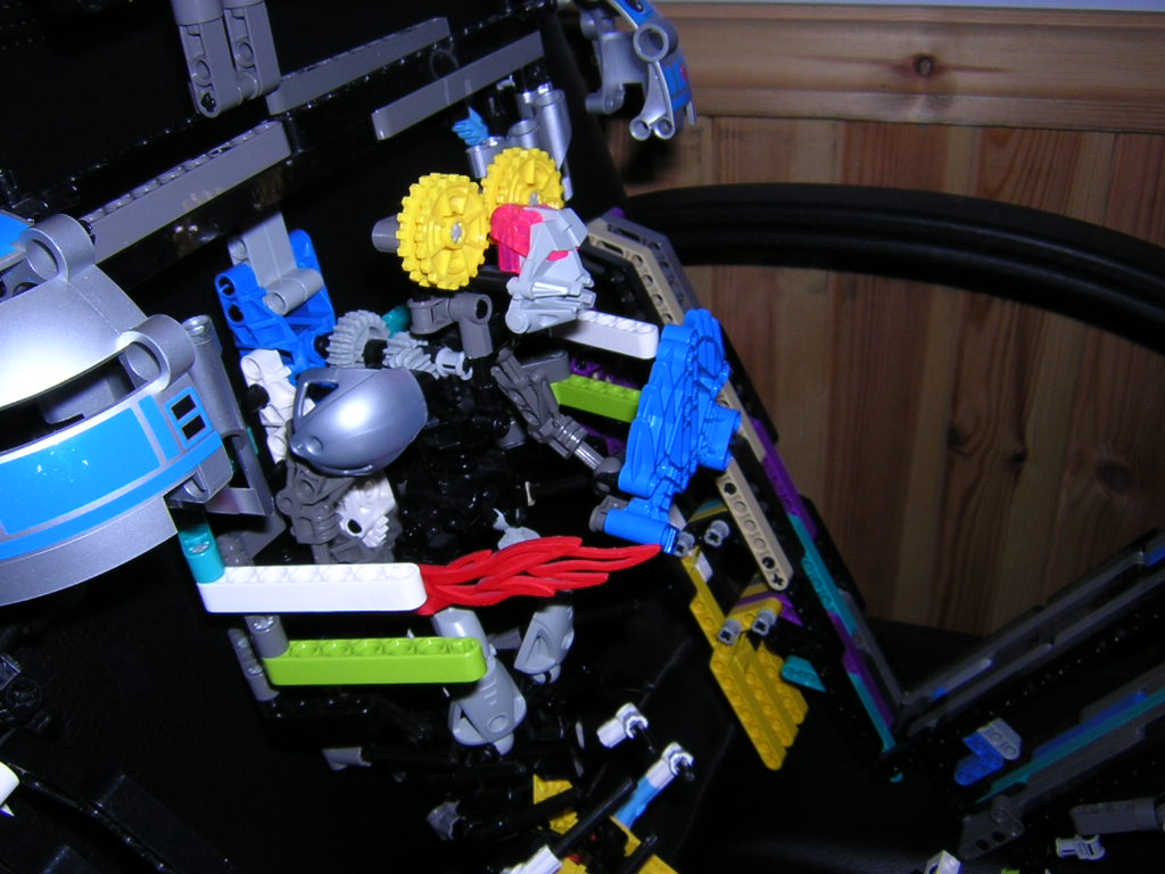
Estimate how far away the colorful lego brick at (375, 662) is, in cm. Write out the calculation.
Edges: (263, 663), (485, 659)
Physical size ≈ 5.3 cm
Size in pixels = √((485 - 263)² + (663 - 659)²) = 222 px
Focal length ≈ 1210 px
Distance from the camera = focal length × physical size / size in pixels = 1210 × 5.3 / 222 = 28.9 cm
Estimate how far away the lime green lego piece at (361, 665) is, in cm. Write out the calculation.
Edges: (262, 664), (486, 660)
Physical size ≈ 5.4 cm
Size in pixels = √((486 - 262)² + (664 - 660)²) = 224 px
Distance from the camera = focal length × physical size / size in pixels = 1210 × 5.4 / 224 = 29.2 cm
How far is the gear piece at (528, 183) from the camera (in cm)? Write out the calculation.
Edges: (480, 183), (563, 183)
Physical size ≈ 2.1 cm
Size in pixels = 563 - 480 = 83 px
Distance from the camera = focal length × physical size / size in pixels = 1210 × 2.1 / 83 = 30.6 cm
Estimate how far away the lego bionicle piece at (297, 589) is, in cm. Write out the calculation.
Edges: (199, 592), (425, 587)
Physical size ≈ 5.1 cm
Size in pixels = √((425 - 199)² + (592 - 587)²) = 226 px
Distance from the camera = focal length × physical size / size in pixels = 1210 × 5.1 / 226 = 27.3 cm
